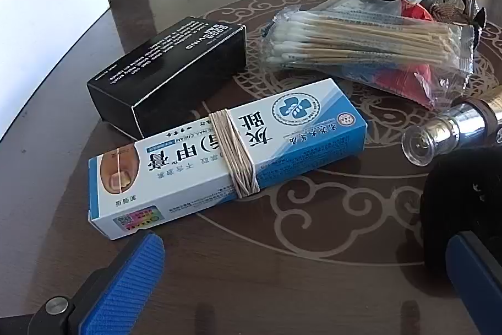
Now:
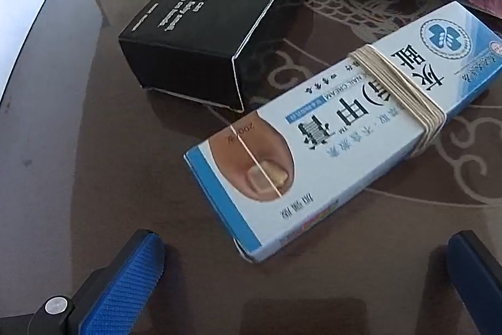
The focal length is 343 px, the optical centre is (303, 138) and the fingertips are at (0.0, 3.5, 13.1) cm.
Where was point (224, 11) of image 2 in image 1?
[148, 76]
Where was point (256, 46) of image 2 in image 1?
[162, 103]
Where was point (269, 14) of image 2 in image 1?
[176, 82]
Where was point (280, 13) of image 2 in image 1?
[196, 82]
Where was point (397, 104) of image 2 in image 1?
[219, 152]
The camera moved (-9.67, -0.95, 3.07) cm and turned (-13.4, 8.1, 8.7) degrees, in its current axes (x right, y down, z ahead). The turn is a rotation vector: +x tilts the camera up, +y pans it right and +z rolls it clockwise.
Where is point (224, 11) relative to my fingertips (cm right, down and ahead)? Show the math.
Match in image 1: (148, 76)
Lens distortion: too large to triangulate
Depth by eye: about 13.7 cm
Right of the camera: about -3.4 cm
Down from the camera: about -5.4 cm
Offset = (right, down, depth) - fingertips = (-3.4, -5.4, 13.7) - (0.0, 3.5, 13.1) = (-3.4, -8.9, 0.6) cm
Between the fingers? no
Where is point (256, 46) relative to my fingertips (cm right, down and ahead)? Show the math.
Match in image 1: (162, 103)
Lens distortion: too large to triangulate
Depth by eye: about 14.0 cm
Right of the camera: about -2.0 cm
Down from the camera: about -3.9 cm
Offset = (right, down, depth) - fingertips = (-2.0, -3.9, 14.0) - (0.0, 3.5, 13.1) = (-2.0, -7.4, 0.9) cm
Between the fingers? no
